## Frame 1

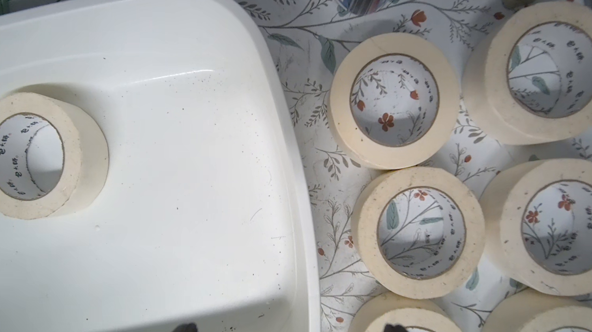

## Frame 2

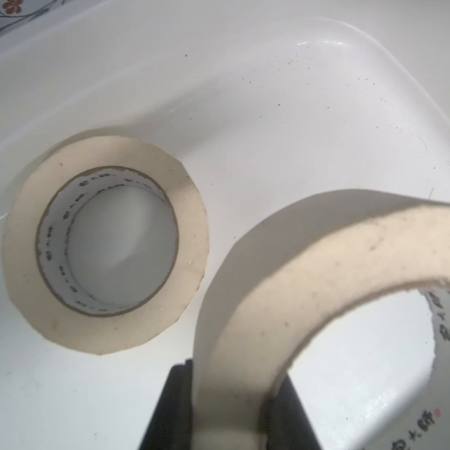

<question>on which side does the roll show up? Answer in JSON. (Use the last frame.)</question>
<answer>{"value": "left"}</answer>
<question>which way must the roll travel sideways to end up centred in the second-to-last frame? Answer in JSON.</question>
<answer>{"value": "left"}</answer>
